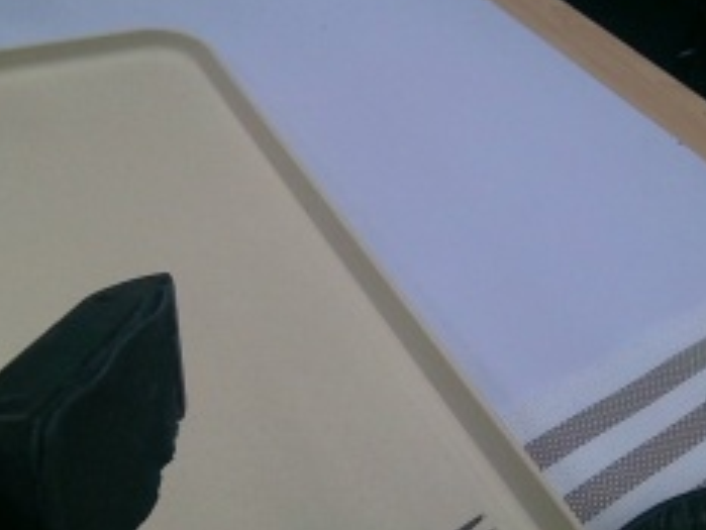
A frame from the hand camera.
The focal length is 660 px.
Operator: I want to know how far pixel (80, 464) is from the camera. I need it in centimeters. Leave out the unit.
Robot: 6.8
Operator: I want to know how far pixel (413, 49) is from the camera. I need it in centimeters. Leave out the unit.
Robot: 45.1
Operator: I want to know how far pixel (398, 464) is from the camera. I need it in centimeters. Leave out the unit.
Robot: 23.6
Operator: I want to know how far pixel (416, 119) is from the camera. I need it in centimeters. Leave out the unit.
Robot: 39.3
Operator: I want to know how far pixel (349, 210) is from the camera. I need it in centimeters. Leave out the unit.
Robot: 33.1
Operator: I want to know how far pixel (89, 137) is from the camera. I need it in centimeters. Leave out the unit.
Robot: 34.2
